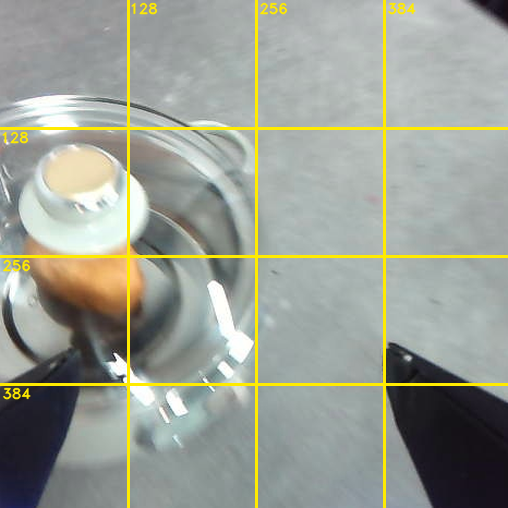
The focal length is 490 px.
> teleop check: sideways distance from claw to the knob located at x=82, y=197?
left 8.0 cm
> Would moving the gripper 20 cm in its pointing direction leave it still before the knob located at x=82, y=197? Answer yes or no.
no
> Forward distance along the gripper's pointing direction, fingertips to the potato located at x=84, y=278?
about 20.2 cm
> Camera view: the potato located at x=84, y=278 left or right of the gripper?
left
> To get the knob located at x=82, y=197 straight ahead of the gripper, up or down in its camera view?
up
